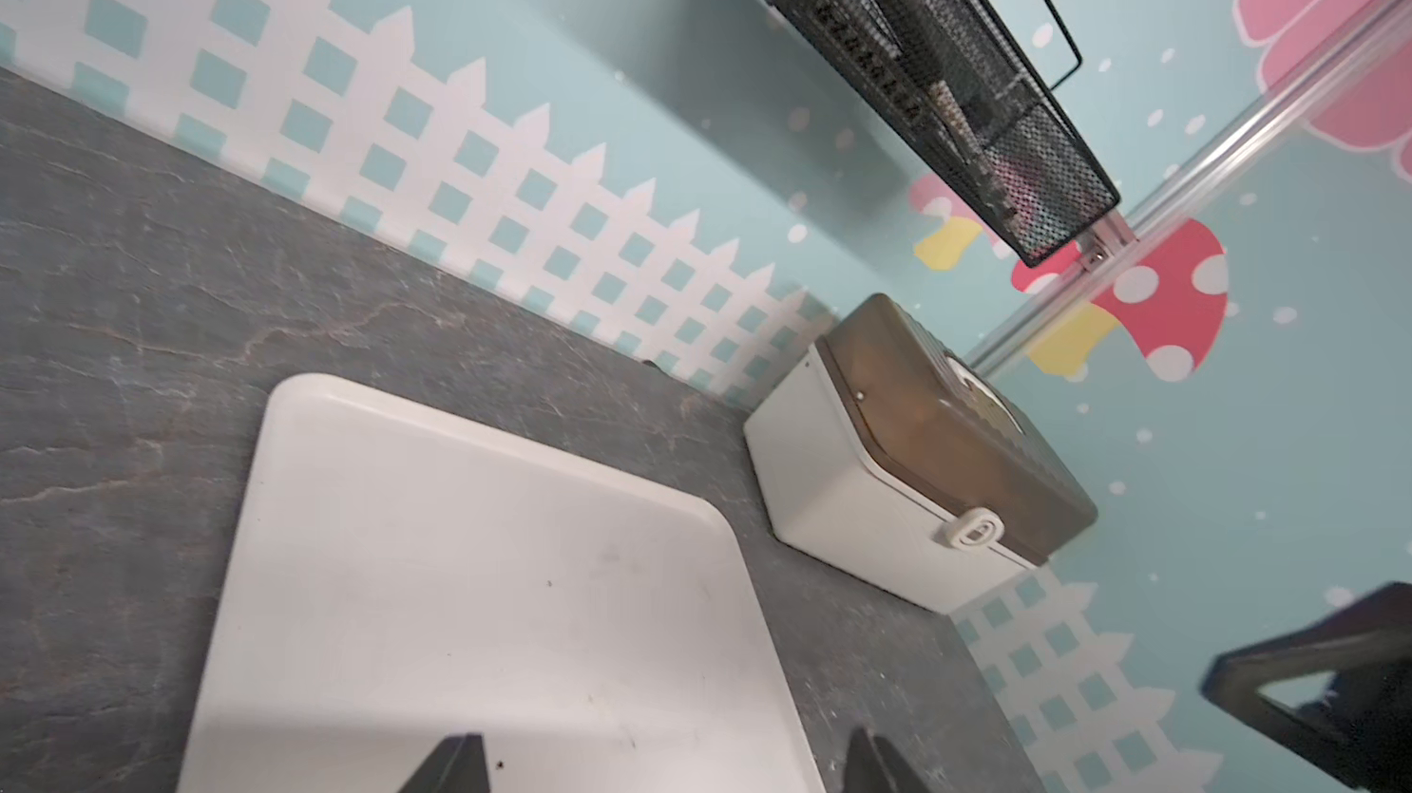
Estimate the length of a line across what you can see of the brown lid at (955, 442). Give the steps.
Physical span: about 33.2 cm
Endpoints: (827, 332), (1067, 539)
Span in the image = sqrt((1067 - 827)^2 + (539 - 332)^2) = 317 px
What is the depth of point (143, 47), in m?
0.444
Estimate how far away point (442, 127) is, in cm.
53.3
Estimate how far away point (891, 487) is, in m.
0.595
